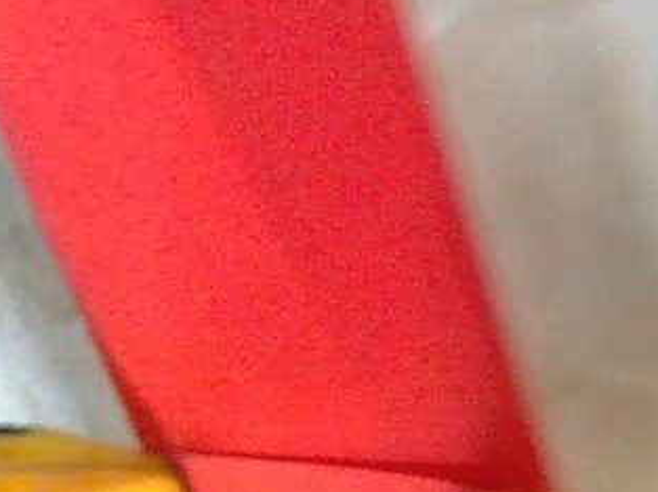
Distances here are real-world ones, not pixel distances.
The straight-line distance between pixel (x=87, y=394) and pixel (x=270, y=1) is 109 mm.
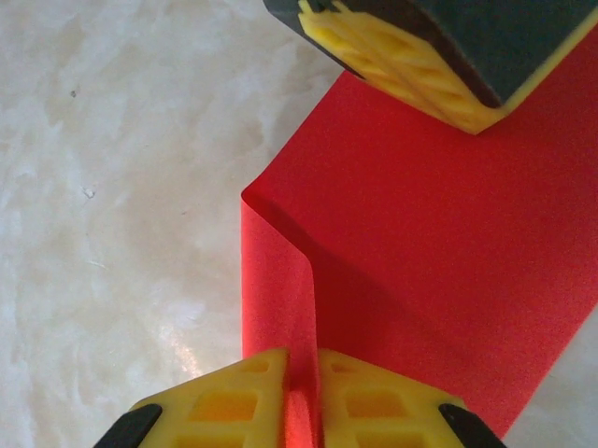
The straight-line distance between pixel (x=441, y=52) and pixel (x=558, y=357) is 75 mm.
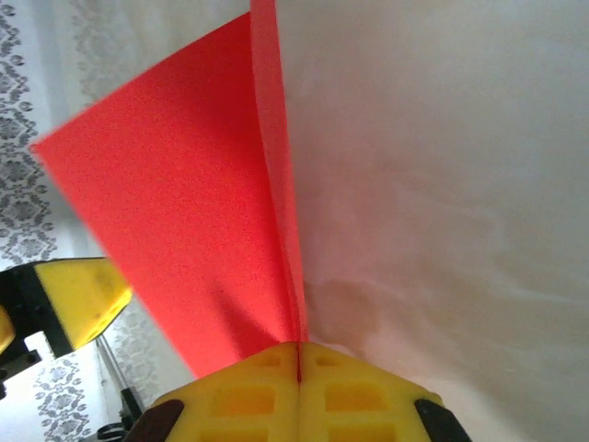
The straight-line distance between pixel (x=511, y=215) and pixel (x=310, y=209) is 63 mm.
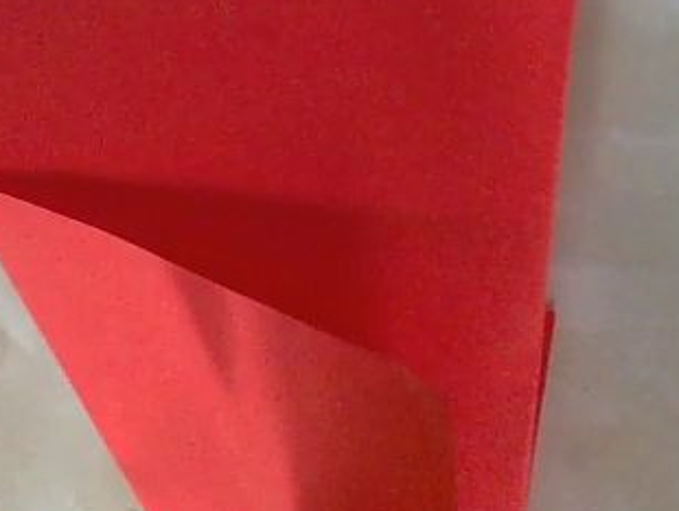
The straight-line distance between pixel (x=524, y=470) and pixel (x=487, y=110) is 40 mm.
